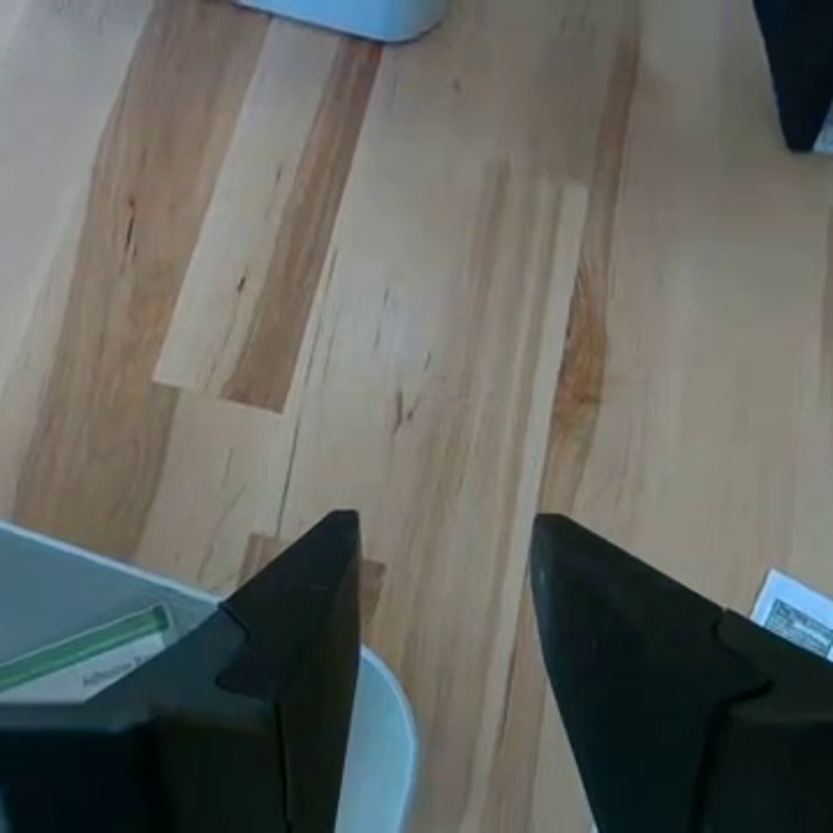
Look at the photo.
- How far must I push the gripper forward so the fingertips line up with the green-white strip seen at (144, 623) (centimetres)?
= 9.0
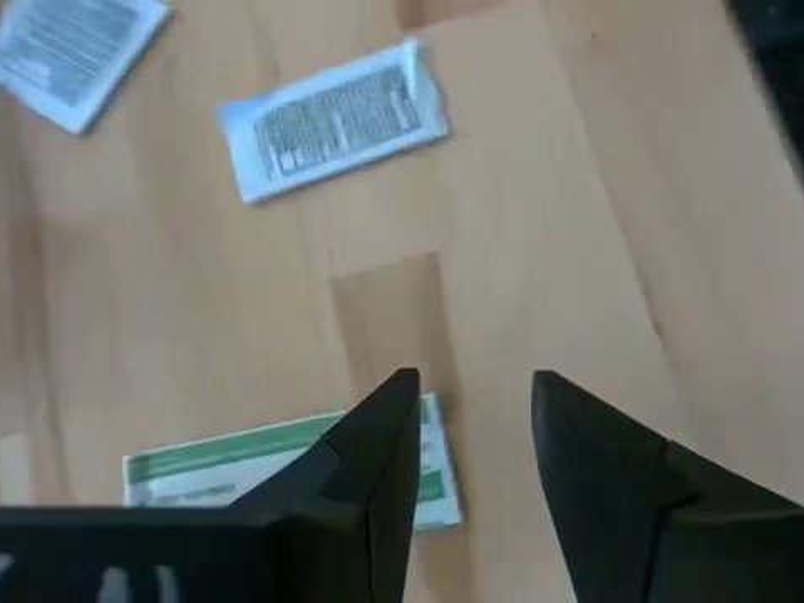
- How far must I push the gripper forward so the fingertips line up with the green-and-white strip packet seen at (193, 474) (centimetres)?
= 2.4
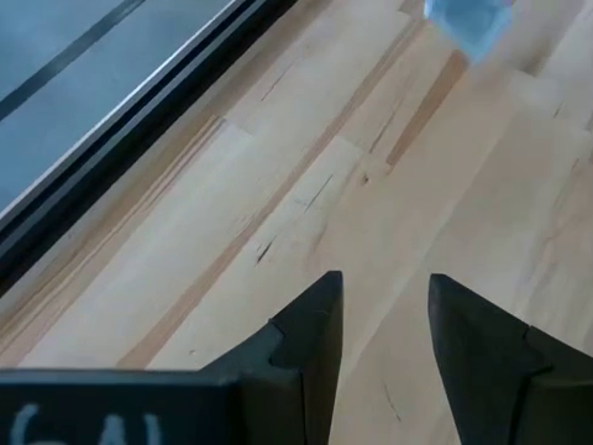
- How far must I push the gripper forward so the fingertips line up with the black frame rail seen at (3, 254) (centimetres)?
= 10.1
